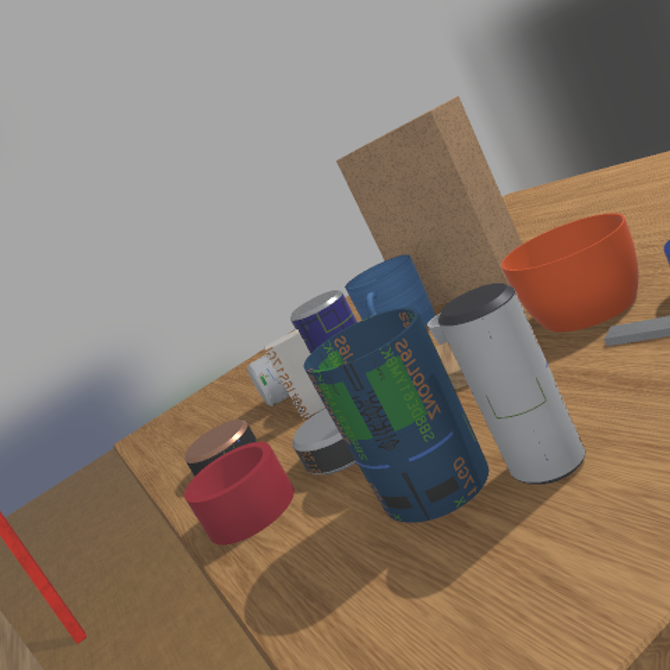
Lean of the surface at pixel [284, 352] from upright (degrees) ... 1
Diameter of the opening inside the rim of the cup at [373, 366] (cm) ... 8.7
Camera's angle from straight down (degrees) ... 76
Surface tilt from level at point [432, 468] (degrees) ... 88
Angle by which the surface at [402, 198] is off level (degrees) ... 90
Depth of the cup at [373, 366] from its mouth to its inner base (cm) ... 13.0
